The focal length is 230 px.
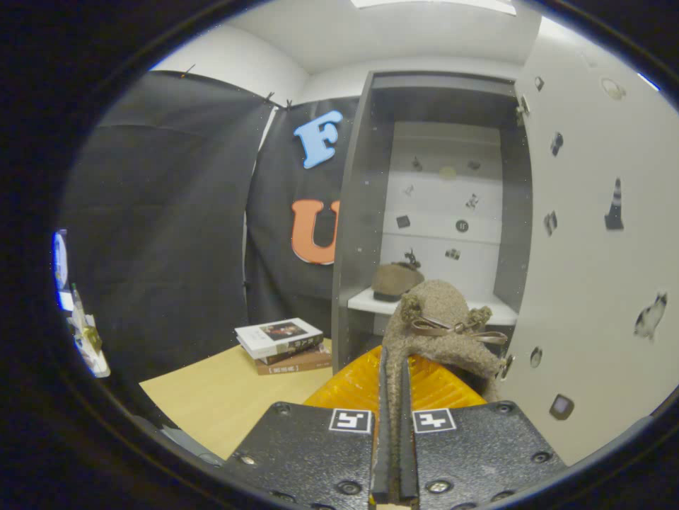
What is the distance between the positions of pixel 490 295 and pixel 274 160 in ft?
3.924

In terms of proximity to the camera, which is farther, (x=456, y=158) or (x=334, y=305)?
(x=456, y=158)

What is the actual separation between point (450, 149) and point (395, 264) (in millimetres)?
488

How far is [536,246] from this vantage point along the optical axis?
293mm

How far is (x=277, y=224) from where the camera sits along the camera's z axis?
1043 millimetres

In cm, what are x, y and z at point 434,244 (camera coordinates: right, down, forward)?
(27.5, -3.8, 62.3)

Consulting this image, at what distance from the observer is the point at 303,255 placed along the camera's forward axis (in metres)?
0.991

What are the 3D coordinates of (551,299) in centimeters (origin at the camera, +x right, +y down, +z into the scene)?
(30.1, 7.8, 21.6)

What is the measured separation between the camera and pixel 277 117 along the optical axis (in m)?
1.111

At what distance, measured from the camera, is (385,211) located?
674 mm

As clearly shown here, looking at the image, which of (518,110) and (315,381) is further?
(315,381)

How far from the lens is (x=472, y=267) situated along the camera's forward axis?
579 mm

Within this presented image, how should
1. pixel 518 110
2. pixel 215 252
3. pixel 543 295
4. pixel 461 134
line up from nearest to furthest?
1. pixel 543 295
2. pixel 518 110
3. pixel 461 134
4. pixel 215 252

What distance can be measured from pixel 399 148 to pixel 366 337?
0.681 meters

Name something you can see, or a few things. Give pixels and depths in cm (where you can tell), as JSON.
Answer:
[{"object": "white shelf", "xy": [372, 303], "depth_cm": 45.7}, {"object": "pale wooden tabletop", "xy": [226, 403]}]

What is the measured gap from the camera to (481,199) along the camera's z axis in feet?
1.847

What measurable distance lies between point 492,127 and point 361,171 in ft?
1.541

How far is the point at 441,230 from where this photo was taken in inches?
24.18
